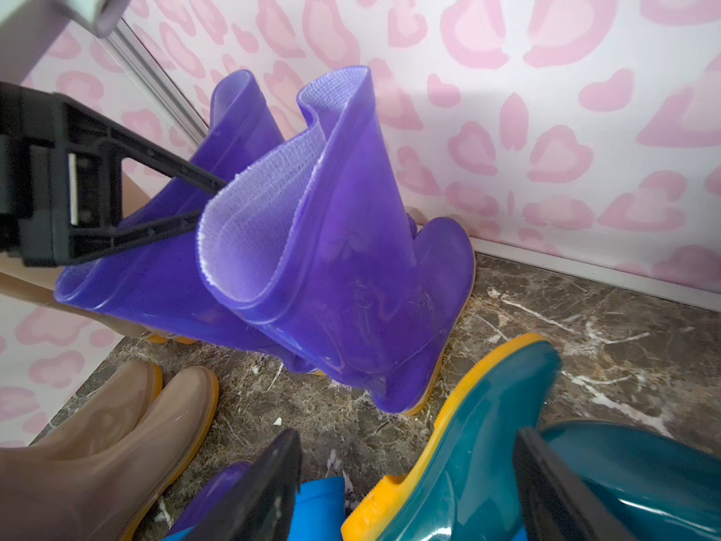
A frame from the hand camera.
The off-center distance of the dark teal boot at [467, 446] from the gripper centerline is 1.9 inches right.
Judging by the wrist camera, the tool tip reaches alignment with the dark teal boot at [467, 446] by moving down.
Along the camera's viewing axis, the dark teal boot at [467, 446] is 9.3 inches out.
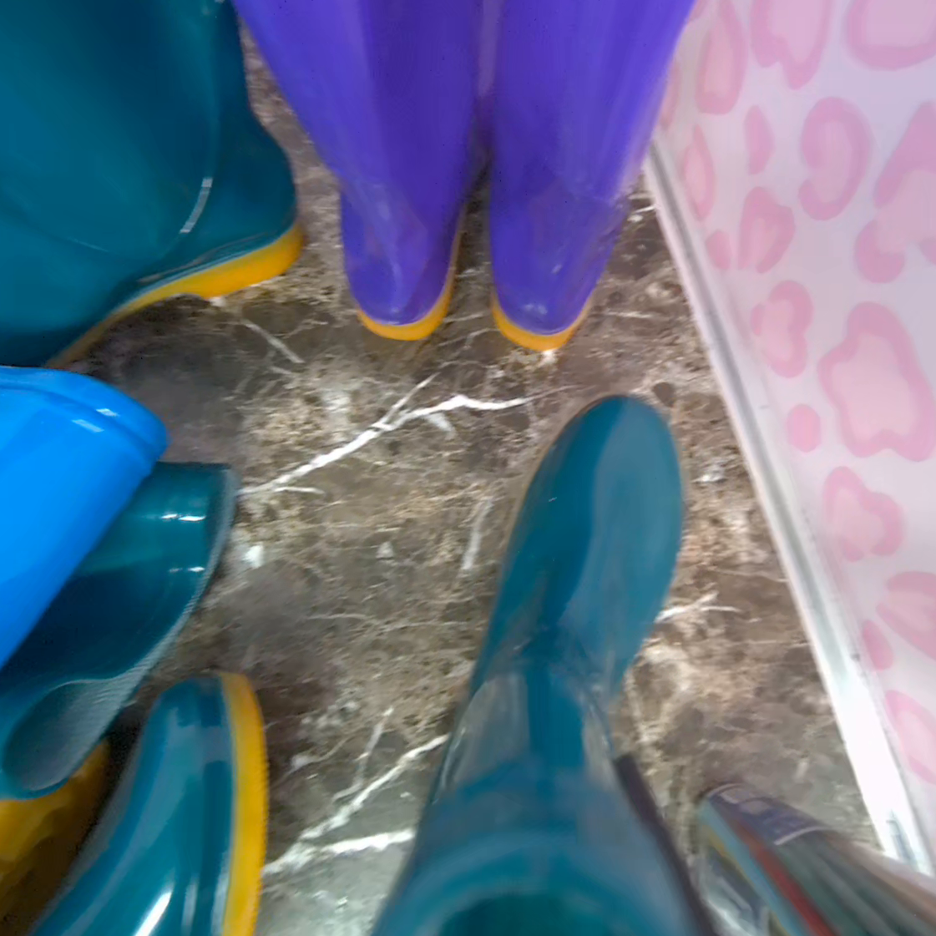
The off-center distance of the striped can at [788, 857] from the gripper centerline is 4.1 inches right.
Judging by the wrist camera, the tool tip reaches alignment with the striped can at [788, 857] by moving down.
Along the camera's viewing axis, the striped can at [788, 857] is 9.3 inches out.
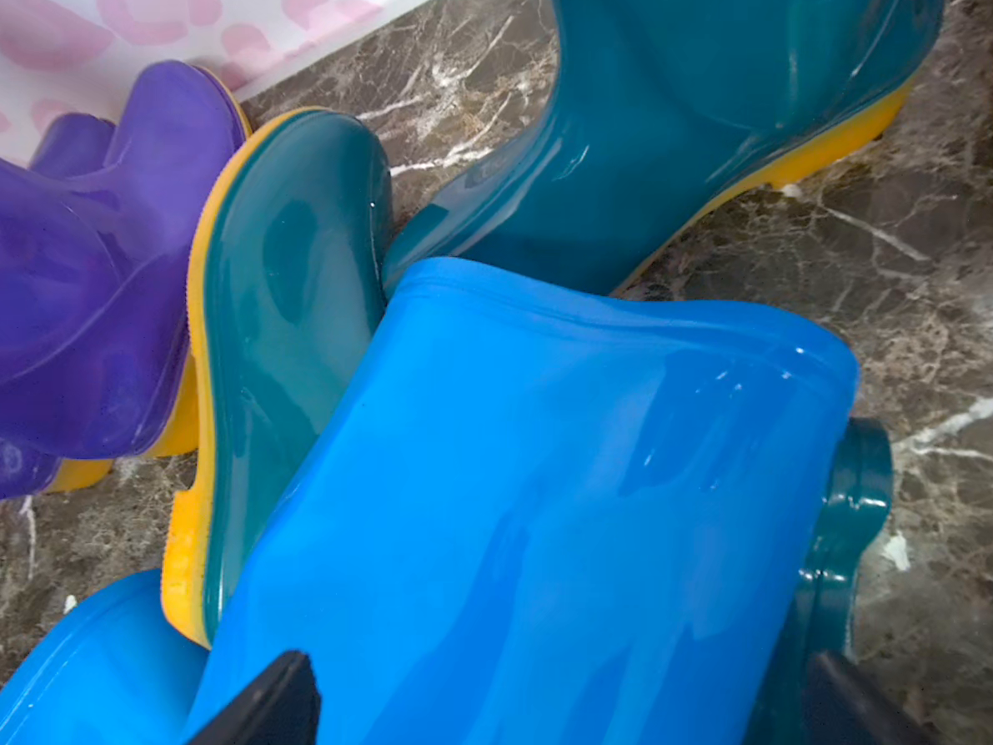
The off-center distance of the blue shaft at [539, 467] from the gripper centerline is 0.2 inches left.
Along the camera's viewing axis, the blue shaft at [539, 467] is 6.1 inches out.
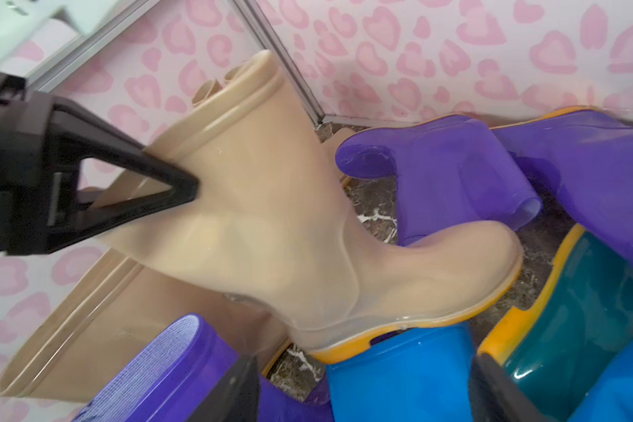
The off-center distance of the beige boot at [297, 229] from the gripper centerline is 1.9 inches left.
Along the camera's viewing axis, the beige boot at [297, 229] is 9.9 inches out.
